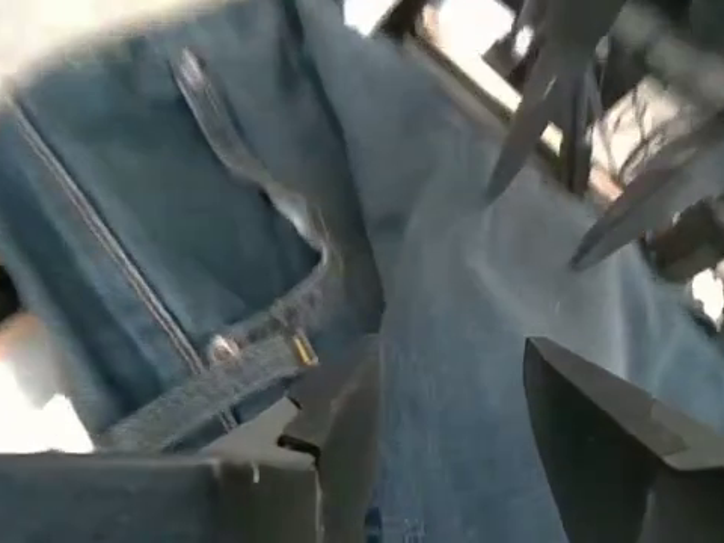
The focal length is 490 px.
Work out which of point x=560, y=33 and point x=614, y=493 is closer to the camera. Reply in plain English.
Point x=614, y=493, I think.
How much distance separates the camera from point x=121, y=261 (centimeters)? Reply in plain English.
Around 16.6 cm.
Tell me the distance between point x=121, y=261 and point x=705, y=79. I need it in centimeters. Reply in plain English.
Roughly 20.7 cm.
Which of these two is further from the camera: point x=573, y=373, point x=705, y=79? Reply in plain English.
I think point x=705, y=79.
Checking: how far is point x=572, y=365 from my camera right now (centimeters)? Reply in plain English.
Close to 8.7 cm.
